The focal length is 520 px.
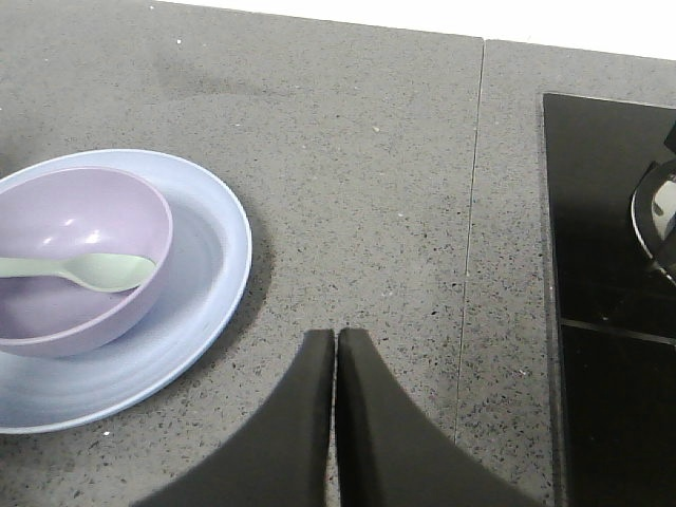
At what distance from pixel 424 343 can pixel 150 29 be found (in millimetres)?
505

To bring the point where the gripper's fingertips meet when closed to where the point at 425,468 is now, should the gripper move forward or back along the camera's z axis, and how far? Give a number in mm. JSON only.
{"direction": "back", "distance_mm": 54}

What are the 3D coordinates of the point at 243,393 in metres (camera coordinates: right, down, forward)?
(-0.054, 0.091, 0.302)

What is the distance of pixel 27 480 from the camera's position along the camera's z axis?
10.65 inches

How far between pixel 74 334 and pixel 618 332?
1.048 feet

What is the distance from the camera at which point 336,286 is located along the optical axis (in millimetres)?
353

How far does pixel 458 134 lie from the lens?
1.538 feet

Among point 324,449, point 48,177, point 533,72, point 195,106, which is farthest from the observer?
point 533,72

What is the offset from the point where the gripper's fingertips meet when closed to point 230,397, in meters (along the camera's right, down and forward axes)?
(-0.061, 0.063, 0.179)

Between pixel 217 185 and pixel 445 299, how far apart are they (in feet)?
0.595

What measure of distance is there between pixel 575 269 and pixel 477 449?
0.151 meters

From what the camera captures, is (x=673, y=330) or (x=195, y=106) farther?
(x=195, y=106)

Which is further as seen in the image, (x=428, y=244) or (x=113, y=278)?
(x=428, y=244)

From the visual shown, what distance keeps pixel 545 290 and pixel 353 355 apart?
289 millimetres

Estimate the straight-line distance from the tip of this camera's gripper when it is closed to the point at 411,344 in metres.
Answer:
0.212

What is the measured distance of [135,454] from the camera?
0.915 ft

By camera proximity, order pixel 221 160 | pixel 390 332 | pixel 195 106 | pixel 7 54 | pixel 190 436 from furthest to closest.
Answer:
pixel 7 54 → pixel 195 106 → pixel 221 160 → pixel 390 332 → pixel 190 436

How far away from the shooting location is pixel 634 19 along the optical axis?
21.57 inches

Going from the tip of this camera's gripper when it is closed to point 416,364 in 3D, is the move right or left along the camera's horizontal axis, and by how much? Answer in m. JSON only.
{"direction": "right", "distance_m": 0.047}

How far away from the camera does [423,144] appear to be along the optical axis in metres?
0.458

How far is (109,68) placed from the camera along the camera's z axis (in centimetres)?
55.3

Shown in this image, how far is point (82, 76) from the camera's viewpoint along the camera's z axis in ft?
1.776

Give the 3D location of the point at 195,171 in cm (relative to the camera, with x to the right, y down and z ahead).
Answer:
(-10.7, -4.8, 39.3)

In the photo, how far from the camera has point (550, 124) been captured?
0.479 metres

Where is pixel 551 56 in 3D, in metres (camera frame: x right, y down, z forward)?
(0.229, -0.192, 0.562)

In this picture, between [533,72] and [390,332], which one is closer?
[390,332]

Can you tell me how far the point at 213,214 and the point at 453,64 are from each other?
0.320 metres
